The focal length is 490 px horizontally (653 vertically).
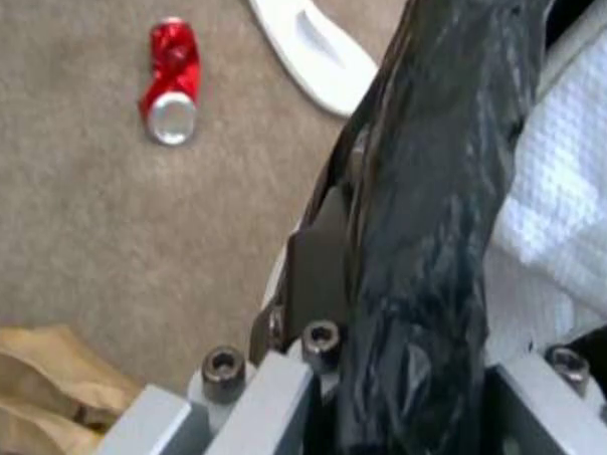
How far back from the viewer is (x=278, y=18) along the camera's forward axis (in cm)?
64.9

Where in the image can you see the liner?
(434, 192)

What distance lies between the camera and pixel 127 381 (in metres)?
0.444

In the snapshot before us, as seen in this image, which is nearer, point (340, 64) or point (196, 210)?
point (196, 210)

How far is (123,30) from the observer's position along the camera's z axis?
61.5 cm

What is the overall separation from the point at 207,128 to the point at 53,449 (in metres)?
0.306

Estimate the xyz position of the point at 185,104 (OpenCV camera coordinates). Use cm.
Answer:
(-13.1, -10.2, 54.4)

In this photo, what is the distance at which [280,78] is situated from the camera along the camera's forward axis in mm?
645

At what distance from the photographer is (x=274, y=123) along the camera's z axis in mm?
615

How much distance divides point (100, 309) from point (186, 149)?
0.169m

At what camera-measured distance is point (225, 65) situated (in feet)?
2.070

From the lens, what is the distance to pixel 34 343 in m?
0.414

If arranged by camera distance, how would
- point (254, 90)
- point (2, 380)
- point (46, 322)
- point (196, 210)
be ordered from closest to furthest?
point (2, 380), point (46, 322), point (196, 210), point (254, 90)

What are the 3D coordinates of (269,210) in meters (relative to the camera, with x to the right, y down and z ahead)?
(-0.039, -0.015, 0.564)

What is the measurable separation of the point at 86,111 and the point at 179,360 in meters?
0.246

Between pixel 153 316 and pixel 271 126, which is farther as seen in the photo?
pixel 271 126

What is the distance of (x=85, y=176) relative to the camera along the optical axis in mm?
528

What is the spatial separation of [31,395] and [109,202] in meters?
0.179
